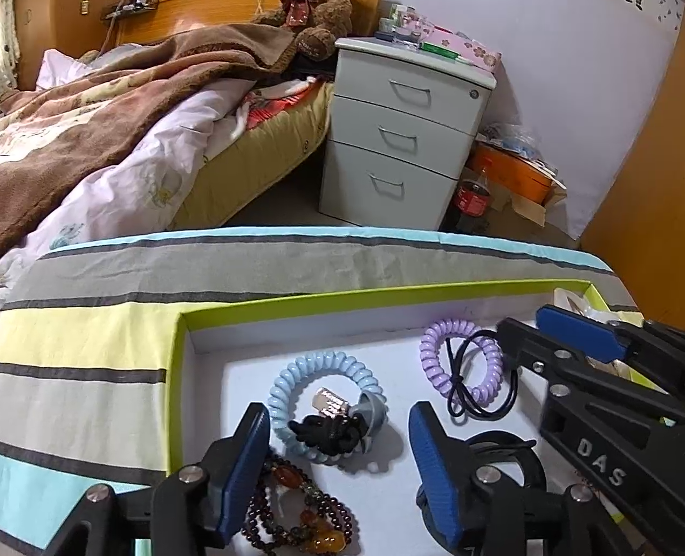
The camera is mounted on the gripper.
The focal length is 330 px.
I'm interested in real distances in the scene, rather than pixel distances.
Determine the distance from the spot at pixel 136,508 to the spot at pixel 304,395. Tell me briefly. About 0.097 m apart.
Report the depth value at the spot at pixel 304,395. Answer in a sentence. That's 0.147 m.
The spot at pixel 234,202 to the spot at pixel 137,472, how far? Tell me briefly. Roughly 0.619 m in a straight line.
